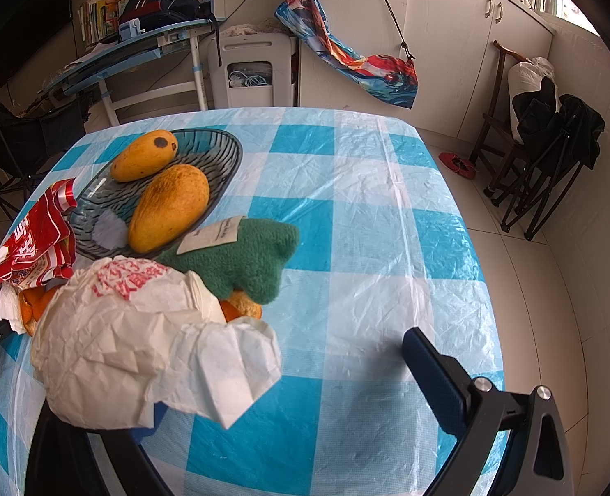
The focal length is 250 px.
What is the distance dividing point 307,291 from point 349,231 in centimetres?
4.8

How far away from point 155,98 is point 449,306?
5.332 feet

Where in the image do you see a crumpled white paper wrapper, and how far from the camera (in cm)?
[135,337], 5.6 cm

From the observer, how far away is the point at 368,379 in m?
0.099

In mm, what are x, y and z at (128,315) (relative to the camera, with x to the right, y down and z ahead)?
(-52, 19, 59)

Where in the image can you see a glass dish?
(221, 151)

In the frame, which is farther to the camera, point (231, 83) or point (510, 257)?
point (231, 83)

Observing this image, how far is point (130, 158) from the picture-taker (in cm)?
16.1

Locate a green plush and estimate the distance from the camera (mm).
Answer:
[250, 258], 108 mm

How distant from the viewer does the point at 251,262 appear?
0.353 feet

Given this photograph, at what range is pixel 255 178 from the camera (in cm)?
18.0

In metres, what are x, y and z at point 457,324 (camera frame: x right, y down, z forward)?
(0.082, 0.040, 0.113)

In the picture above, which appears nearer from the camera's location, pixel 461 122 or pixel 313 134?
pixel 313 134

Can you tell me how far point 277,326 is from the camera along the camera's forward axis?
11.5cm

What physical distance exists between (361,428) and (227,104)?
3.972 feet

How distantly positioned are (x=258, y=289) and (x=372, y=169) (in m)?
0.138

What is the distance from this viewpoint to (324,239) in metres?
0.147

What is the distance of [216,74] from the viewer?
2.798 ft

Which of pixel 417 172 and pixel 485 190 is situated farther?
pixel 485 190

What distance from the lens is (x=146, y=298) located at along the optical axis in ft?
0.219
